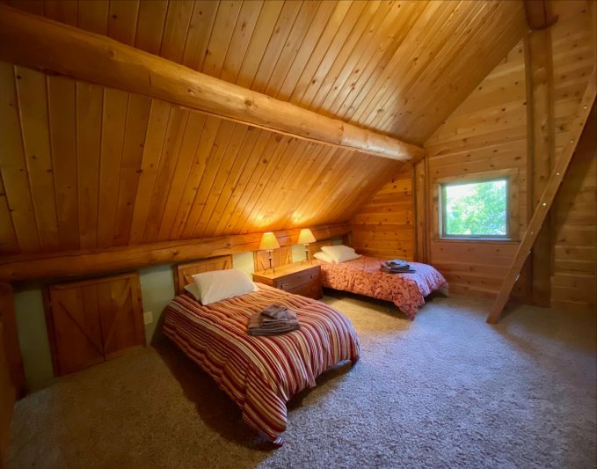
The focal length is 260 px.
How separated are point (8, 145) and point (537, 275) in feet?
16.5

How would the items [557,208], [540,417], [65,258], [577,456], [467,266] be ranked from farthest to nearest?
[467,266] → [557,208] → [65,258] → [540,417] → [577,456]

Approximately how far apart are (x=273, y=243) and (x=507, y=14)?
3461 millimetres

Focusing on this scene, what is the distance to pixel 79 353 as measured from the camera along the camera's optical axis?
2311 mm

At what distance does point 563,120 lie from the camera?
3008 millimetres

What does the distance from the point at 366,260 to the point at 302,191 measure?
168 centimetres

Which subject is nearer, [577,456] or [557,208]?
[577,456]

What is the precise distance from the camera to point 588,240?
295cm

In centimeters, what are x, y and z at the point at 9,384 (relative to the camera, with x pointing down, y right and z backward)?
(107, -205, -185)

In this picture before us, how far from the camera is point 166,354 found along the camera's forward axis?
254cm

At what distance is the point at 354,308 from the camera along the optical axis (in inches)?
136

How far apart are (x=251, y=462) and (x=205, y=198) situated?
80.8 inches

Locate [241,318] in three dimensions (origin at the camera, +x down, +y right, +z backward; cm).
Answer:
(69, -47, -215)

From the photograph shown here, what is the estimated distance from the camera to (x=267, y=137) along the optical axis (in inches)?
91.9

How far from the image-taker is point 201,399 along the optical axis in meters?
1.89

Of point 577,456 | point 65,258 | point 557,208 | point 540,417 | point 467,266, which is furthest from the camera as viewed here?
point 467,266

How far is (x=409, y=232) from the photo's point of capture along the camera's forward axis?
14.3 feet

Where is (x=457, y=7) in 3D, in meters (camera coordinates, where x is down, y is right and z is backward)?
(-1.91, 1.34, -2.20)

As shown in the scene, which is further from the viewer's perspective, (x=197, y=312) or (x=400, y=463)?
(x=197, y=312)

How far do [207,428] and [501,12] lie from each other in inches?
171

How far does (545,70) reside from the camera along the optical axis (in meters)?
3.07

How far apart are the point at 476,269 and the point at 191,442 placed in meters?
3.84

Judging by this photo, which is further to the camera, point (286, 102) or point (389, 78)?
point (389, 78)
